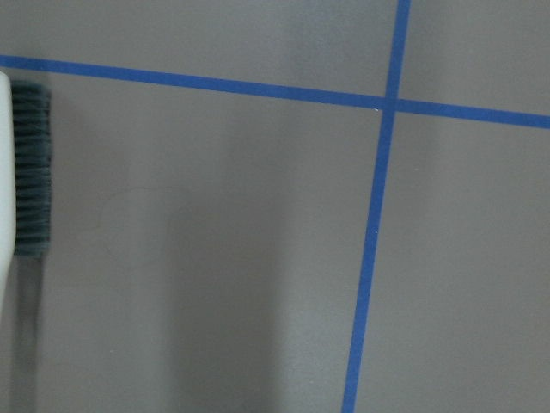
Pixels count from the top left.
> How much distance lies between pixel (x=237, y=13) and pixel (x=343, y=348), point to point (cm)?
Best guess: 28.5 cm.
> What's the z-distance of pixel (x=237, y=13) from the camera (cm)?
It's about 32.2 cm away.
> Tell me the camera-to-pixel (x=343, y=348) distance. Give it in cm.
It's roughly 32.4 cm from the lens.
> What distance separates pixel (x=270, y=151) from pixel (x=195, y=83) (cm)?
Straight line: 8.4 cm.
